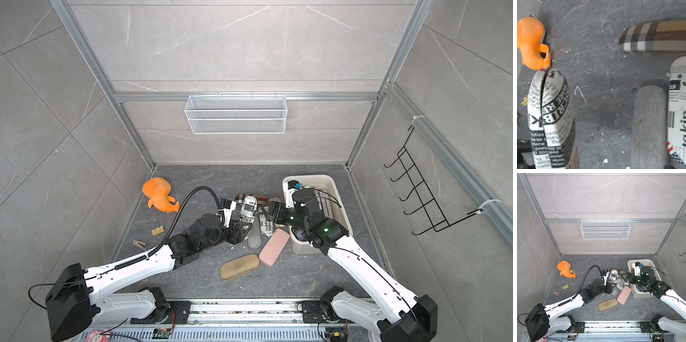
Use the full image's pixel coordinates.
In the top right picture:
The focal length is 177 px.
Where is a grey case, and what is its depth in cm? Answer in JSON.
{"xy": [649, 127], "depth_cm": 29.6}
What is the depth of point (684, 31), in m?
0.31
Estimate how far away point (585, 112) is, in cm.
43.8
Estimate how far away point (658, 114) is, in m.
0.29
